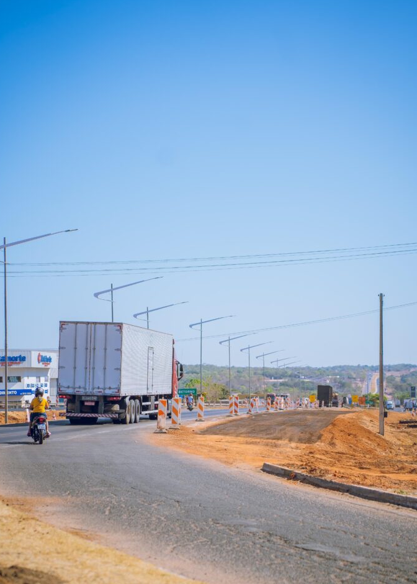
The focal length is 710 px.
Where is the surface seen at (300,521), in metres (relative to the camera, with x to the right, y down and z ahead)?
(1.25, 3.11, 9.54)

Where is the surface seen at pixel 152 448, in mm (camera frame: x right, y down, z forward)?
(-1657, 4621, 20800)

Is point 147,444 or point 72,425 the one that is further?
point 72,425

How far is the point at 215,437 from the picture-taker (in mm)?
27778

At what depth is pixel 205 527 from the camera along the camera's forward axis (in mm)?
8982

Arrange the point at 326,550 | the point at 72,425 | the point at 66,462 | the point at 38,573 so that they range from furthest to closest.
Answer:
the point at 72,425
the point at 66,462
the point at 326,550
the point at 38,573

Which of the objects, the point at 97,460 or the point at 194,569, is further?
the point at 97,460

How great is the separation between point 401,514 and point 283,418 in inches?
1374

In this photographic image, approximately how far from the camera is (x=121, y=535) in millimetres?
8412

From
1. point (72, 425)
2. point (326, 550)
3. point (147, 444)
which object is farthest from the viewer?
point (72, 425)

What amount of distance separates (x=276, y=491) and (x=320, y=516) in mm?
2405

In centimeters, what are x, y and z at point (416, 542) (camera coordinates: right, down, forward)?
(250, 301, 846)

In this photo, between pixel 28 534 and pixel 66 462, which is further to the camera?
pixel 66 462

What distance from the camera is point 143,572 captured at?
643 cm

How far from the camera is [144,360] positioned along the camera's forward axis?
37102 millimetres

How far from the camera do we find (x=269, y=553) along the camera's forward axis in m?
7.67

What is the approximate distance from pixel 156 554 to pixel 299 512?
3342 millimetres

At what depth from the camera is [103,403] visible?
33.3m

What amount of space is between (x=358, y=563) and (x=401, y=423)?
51198mm

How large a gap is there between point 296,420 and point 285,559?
118 feet

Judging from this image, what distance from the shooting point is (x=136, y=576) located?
6.26 meters

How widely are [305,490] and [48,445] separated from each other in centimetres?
1022

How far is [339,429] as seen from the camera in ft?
110
